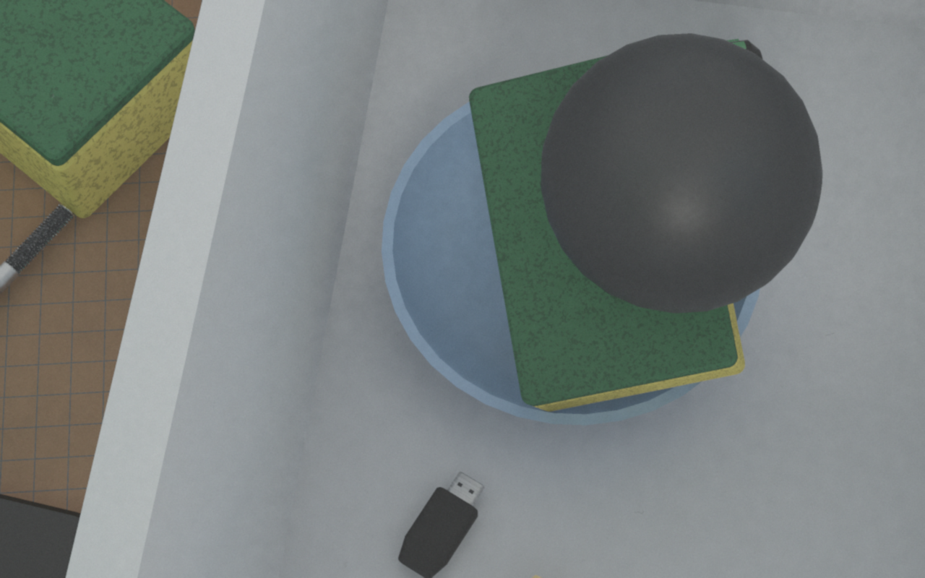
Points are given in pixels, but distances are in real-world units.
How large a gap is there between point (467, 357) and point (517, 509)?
4.4cm

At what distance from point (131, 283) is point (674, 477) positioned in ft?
0.543

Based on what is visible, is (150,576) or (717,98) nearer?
(150,576)

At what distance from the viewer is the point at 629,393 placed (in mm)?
455

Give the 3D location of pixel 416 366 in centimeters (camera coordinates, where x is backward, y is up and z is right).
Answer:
(-49.2, -2.2, -1.3)

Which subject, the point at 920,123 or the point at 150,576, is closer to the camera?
the point at 150,576

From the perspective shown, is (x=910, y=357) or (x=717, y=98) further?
(x=910, y=357)

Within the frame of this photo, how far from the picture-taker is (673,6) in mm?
537

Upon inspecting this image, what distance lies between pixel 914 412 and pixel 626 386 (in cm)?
9.8

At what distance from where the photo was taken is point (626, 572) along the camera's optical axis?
46.9 cm

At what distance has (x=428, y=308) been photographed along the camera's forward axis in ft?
1.587

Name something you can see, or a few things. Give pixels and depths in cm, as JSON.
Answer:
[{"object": "bolt", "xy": [33, 245], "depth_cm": 50.3}]

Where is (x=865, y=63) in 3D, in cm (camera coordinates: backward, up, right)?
(-52.9, 6.8, 12.2)

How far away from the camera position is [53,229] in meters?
0.506

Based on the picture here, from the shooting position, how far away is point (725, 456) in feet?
1.578

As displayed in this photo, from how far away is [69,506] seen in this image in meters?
0.480

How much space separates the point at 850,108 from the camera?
523mm

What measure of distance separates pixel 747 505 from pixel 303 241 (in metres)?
0.144
